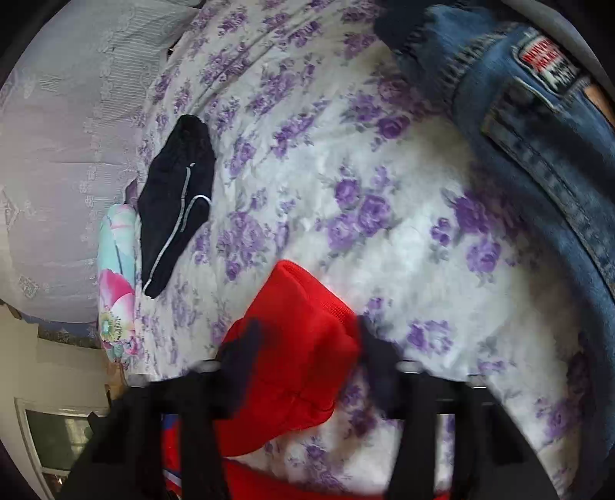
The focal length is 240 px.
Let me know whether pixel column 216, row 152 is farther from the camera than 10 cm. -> yes
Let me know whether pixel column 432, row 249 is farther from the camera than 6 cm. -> yes
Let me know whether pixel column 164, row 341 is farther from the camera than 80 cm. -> no
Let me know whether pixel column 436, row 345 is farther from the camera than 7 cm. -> yes
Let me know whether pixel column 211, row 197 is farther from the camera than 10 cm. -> yes
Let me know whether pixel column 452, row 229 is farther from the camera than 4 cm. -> yes
